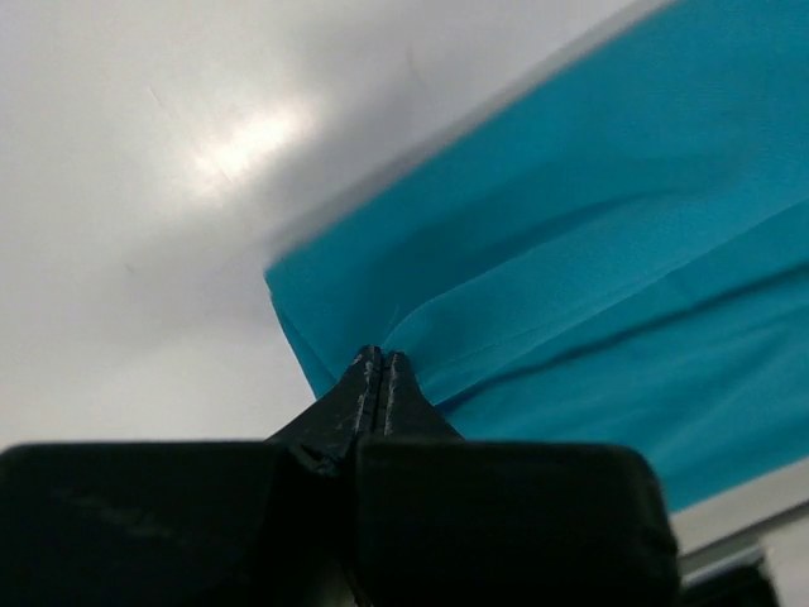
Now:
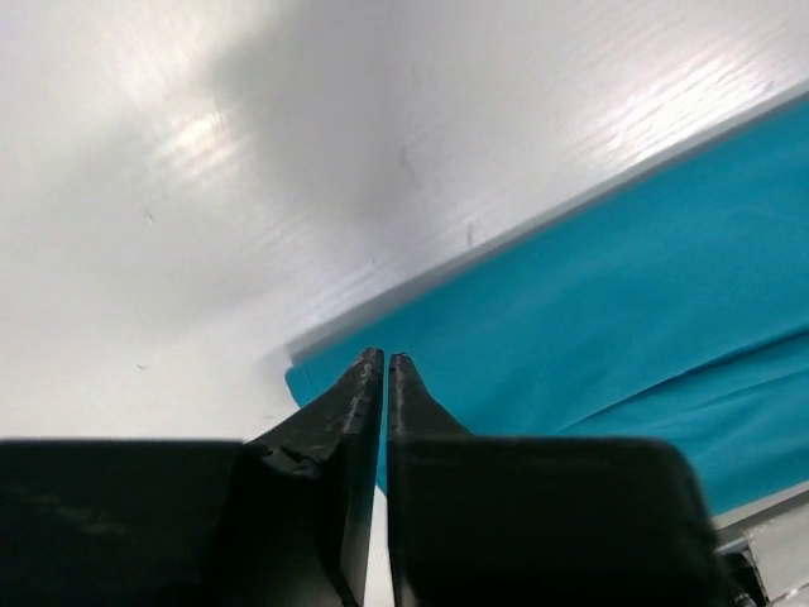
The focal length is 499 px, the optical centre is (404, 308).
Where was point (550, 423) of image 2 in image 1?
[548, 372]
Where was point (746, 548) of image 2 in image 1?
[761, 559]
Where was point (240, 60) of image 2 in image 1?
out of view
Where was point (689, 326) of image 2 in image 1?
[694, 271]
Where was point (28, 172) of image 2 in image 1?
[36, 39]
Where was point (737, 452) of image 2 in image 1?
[748, 431]
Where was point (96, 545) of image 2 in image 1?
on the gripper
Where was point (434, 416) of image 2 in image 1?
on the gripper
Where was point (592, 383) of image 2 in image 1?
[592, 329]
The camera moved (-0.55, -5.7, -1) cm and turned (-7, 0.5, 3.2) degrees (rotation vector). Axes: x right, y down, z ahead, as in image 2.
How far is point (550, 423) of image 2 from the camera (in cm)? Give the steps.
Same point in image 1: (548, 372)
Lens distortion: small
Without the rotation = (548, 372) rotated by (7, -0.5, -3.2) degrees = (544, 303)
Shift in y = 303 - 423 = -120 px
Pixels from centre = 303 - 308 = -5 px
Depth = (focal length * move down - pixels from centre * move ahead) / shift = (499 * (-5.7) - (-5) * (-1)) / (-120) = (-2844.3 - 5) / (-120) = -2849.3 / (-120) = 23.7 cm
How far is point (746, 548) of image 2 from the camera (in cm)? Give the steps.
Same point in image 1: (761, 559)
Lens distortion: small
Without the rotation = (761, 559) rotated by (7, -0.5, -3.2) degrees = (748, 467)
Shift in y = 467 - 548 = -81 px
Pixels from centre = 467 - 308 = 159 px
Depth = (focal length * move down - pixels from centre * move ahead) / shift = (499 * (-5.7) - 159 * (-1)) / (-81) = (-2844.3 - (-159)) / (-81) = -2685.3 / (-81) = 33.2 cm
